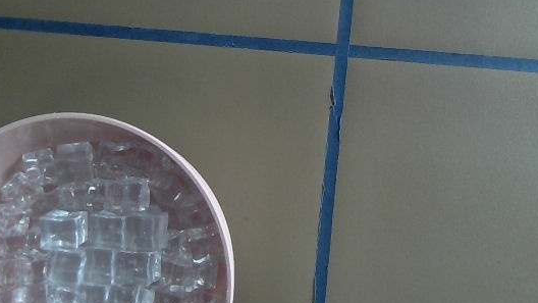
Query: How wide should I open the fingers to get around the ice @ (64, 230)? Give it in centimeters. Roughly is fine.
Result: 3 cm
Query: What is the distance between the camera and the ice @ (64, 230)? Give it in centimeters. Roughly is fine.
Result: 32 cm
